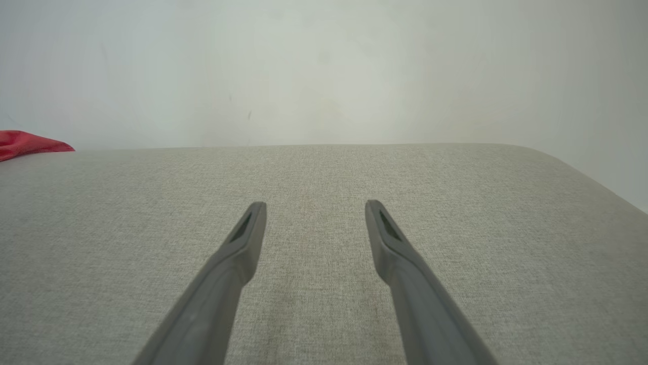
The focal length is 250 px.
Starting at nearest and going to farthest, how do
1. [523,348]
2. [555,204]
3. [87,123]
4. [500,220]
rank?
[523,348] < [500,220] < [555,204] < [87,123]

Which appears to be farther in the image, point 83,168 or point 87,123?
point 87,123

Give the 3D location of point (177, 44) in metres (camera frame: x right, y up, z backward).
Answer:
(-0.274, 0.260, -0.462)

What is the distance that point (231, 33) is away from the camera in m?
0.451

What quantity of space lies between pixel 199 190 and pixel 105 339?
14.2 cm

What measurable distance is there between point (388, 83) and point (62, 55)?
2.160 ft

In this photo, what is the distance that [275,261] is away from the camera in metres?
0.171

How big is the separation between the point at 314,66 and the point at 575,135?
1.969 feet

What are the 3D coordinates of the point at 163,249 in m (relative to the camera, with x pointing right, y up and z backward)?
(-0.116, -0.049, -0.181)

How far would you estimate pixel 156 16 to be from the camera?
0.438 metres

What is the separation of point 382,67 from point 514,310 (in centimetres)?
44.8

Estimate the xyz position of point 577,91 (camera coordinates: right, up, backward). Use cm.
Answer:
(52.9, 18.7, -48.7)

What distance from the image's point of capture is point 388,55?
466mm

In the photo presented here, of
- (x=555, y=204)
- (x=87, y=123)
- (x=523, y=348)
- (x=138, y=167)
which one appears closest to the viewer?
(x=523, y=348)

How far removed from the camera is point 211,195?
0.239 meters

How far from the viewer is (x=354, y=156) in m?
0.323

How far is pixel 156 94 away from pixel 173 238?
453mm

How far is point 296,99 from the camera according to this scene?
0.511 metres

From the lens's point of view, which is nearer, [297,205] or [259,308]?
[259,308]

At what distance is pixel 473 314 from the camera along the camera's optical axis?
140mm

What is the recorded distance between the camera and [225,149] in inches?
14.24

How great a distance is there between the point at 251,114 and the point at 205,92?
3.94 inches
